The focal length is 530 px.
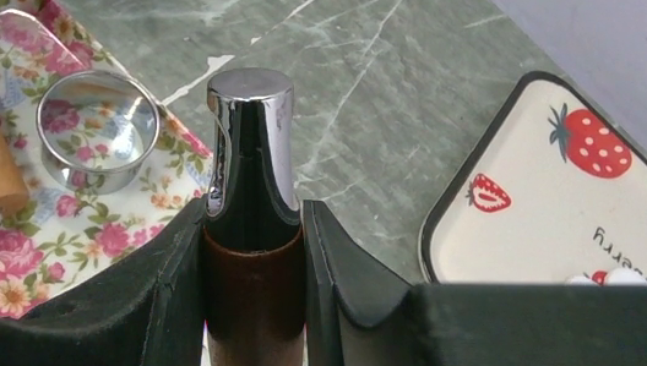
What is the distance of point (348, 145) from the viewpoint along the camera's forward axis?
37.5cm

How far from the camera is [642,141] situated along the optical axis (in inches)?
21.10

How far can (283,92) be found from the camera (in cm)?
9.9

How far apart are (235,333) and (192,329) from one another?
18 millimetres

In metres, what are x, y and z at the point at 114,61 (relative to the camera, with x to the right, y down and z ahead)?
(-0.126, -0.073, 0.306)

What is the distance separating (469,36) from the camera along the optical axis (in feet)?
1.59

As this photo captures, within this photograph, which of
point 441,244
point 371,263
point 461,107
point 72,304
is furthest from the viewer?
point 461,107

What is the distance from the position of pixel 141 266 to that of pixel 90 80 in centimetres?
22.2

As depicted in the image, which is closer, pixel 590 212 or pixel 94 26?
pixel 94 26

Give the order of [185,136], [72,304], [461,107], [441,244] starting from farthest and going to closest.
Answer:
1. [461,107]
2. [441,244]
3. [185,136]
4. [72,304]

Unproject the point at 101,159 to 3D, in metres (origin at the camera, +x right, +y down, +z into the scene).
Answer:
(-0.125, -0.013, 0.288)

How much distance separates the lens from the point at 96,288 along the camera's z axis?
85 millimetres

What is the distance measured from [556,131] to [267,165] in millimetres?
432

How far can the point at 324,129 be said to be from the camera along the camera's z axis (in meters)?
0.37

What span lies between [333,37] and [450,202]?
15.3 centimetres

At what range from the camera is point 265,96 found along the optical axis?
96 millimetres

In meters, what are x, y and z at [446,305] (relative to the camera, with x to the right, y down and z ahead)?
(0.008, 0.008, 0.036)

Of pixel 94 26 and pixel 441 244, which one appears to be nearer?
pixel 94 26

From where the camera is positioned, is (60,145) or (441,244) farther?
(441,244)

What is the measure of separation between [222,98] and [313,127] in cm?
27.1

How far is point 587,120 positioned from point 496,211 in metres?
0.15

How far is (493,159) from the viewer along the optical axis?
42.8cm

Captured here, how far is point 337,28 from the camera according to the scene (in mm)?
414
